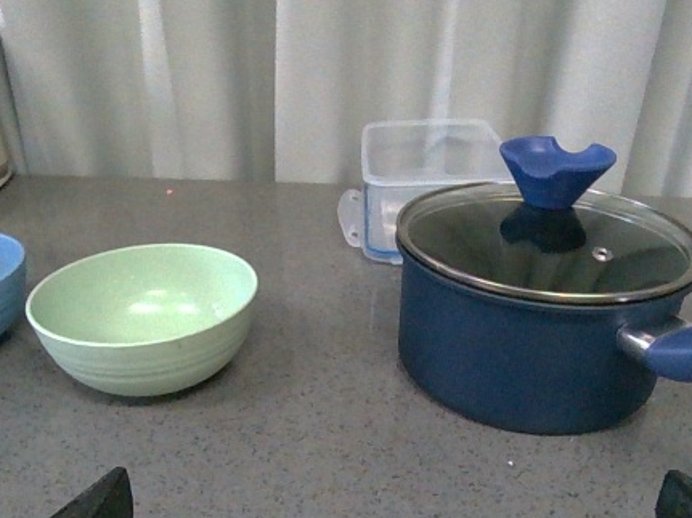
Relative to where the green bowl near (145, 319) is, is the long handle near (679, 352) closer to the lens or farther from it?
closer

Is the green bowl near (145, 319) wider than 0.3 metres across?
No

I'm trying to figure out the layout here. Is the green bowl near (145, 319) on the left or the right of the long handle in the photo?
left

